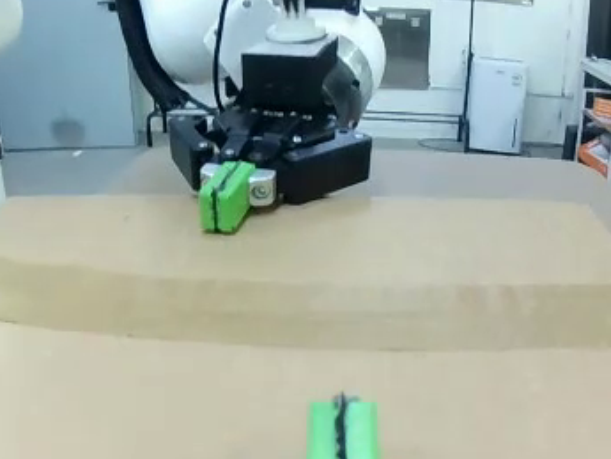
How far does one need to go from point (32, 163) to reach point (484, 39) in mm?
2917

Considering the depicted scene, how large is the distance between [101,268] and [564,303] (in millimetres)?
198

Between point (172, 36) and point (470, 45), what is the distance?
11.904 feet

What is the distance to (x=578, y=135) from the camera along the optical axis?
3.076m

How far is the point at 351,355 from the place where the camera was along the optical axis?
0.209 meters

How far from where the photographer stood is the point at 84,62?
368.6 centimetres

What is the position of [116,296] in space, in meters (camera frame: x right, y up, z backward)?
(-0.077, -0.027, -0.248)

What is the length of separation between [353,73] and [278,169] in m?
0.128

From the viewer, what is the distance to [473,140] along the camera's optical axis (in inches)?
146.87

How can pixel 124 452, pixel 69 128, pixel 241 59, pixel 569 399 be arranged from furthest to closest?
pixel 69 128 → pixel 241 59 → pixel 569 399 → pixel 124 452

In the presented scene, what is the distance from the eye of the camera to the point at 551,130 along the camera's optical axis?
3943mm

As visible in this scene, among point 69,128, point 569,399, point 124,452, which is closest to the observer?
point 124,452

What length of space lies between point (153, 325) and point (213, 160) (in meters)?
0.137

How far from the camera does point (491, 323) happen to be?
0.227 m

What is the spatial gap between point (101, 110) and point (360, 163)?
3779 millimetres

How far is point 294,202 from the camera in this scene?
1.121 ft

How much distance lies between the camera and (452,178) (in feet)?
2.334

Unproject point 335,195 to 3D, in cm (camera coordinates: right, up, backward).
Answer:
(1.7, 1.9, -35.6)

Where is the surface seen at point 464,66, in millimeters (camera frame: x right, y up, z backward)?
(1009, 1043, -3854)

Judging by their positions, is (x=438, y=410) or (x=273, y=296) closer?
(x=438, y=410)

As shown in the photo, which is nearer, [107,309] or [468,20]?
[107,309]

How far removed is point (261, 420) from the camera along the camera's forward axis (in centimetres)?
17.3

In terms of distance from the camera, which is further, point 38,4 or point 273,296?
point 38,4
